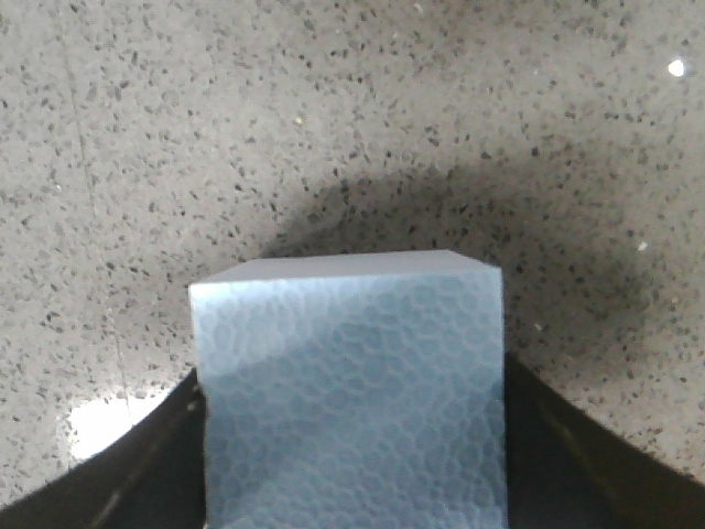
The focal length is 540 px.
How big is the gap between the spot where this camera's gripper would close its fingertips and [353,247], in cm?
6.0

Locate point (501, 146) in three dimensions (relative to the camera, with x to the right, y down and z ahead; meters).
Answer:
(0.046, -0.032, 0.165)

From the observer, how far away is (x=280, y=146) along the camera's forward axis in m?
0.17

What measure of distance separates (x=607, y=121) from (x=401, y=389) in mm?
113

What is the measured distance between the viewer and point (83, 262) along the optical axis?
166 millimetres

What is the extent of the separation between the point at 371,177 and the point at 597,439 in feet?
0.34

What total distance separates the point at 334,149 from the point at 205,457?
0.10 m

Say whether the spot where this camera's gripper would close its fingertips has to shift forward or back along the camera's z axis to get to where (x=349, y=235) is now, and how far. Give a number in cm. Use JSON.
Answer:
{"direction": "forward", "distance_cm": 5.0}

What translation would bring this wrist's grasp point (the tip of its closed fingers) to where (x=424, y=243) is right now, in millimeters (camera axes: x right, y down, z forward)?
(20, -35, 50)

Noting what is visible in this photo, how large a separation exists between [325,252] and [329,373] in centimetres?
6.6

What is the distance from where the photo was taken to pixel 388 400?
104mm

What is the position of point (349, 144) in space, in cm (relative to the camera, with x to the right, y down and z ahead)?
(0.0, -3.3, 16.5)

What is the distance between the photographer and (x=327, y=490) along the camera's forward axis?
10.5 centimetres

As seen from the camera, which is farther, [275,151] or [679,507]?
[275,151]

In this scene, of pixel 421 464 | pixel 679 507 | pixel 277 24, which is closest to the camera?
pixel 679 507

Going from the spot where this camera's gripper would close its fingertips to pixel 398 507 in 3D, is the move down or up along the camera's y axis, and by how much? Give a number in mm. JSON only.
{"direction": "down", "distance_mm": 17}

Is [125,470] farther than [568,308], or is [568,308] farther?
[568,308]

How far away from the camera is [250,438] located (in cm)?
10.4

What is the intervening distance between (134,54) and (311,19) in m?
0.05

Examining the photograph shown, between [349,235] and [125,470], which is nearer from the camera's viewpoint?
[125,470]

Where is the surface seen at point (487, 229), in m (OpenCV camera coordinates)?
(0.042, -0.007, 0.166)

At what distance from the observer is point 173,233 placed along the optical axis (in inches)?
6.52

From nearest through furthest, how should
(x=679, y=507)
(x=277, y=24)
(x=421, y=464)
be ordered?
(x=679, y=507) → (x=421, y=464) → (x=277, y=24)

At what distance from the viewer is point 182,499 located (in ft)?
0.29

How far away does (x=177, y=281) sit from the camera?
0.17 metres

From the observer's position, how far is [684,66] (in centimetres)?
16.5
